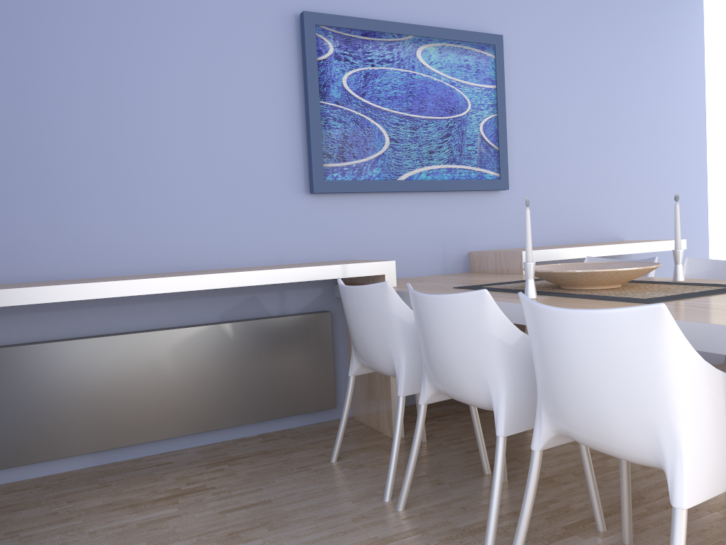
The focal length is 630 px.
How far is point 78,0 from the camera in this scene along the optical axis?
8.97ft

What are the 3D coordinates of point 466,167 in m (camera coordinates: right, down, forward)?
(0.59, -0.60, 3.59)

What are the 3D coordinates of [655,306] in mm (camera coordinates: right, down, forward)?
(591, 70, 1271)

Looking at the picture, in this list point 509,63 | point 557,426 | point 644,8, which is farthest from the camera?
point 644,8

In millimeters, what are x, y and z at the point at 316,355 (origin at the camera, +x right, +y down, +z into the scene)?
(-236, 420, 3196)

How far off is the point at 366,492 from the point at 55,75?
7.11 feet

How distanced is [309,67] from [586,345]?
225 cm

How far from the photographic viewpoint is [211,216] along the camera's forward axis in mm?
3019

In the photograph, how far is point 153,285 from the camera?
246cm

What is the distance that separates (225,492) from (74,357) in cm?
89

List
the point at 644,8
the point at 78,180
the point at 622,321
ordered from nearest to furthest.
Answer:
the point at 622,321
the point at 78,180
the point at 644,8

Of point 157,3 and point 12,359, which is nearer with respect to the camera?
point 12,359

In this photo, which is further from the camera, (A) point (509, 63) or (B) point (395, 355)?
(A) point (509, 63)

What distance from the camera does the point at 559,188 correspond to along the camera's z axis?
4.00 meters

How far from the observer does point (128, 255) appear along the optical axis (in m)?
2.85

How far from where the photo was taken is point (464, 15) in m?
3.64

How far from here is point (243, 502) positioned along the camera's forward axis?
2.34m

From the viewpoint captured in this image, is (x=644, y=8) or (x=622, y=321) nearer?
(x=622, y=321)

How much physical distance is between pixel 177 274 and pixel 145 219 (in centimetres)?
41

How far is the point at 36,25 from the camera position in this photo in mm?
2666

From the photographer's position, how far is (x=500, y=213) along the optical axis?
3798mm

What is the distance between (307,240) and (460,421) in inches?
47.6

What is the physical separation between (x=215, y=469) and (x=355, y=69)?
6.78 feet
